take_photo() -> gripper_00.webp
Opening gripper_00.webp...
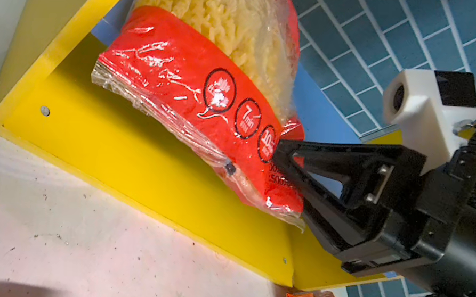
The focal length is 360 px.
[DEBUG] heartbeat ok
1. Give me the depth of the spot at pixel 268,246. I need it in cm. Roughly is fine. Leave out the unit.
56
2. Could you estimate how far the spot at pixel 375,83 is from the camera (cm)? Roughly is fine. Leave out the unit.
80
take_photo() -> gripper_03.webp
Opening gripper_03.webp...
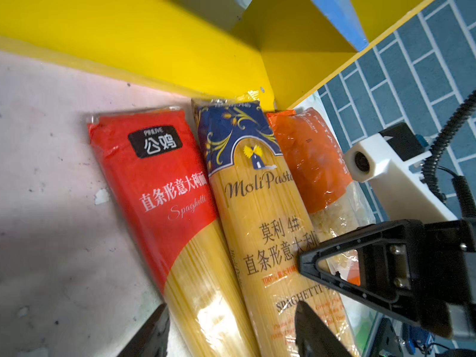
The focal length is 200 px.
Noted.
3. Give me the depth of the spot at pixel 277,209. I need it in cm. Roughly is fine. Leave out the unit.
17
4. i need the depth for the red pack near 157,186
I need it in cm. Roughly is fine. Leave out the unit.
15
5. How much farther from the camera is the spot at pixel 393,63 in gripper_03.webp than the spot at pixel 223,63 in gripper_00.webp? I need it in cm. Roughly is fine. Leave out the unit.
26
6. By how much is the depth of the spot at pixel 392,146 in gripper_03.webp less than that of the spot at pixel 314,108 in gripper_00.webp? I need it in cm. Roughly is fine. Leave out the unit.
31
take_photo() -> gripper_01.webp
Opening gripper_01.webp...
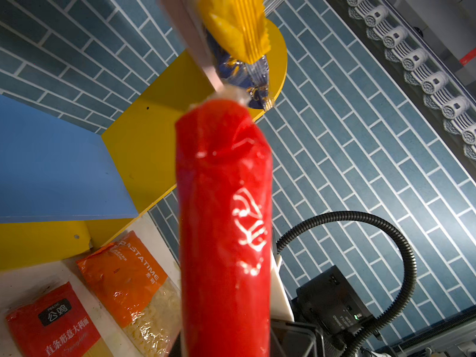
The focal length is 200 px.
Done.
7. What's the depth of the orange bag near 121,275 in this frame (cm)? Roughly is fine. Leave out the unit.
38
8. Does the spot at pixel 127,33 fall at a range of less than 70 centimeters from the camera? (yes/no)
Yes.
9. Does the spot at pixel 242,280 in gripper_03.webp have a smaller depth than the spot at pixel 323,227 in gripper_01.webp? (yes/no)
Yes.
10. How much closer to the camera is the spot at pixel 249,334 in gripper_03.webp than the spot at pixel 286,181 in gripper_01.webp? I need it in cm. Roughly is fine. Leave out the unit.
51
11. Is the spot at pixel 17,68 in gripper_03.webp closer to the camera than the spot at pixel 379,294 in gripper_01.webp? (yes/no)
Yes.
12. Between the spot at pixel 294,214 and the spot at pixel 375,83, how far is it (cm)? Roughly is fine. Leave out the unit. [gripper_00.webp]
59
